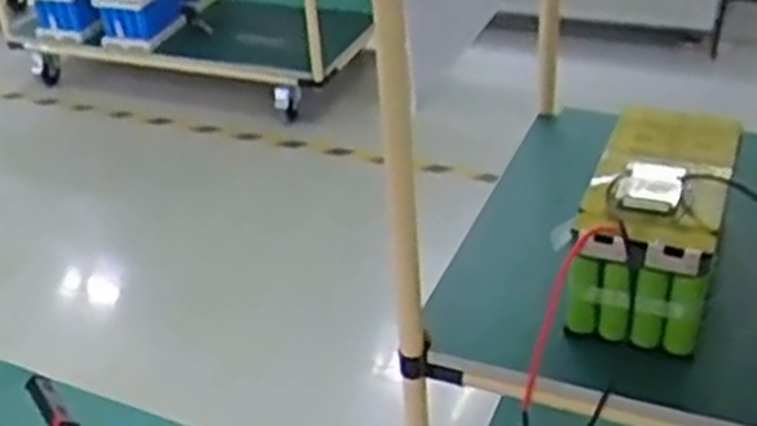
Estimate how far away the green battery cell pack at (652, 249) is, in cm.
109.0
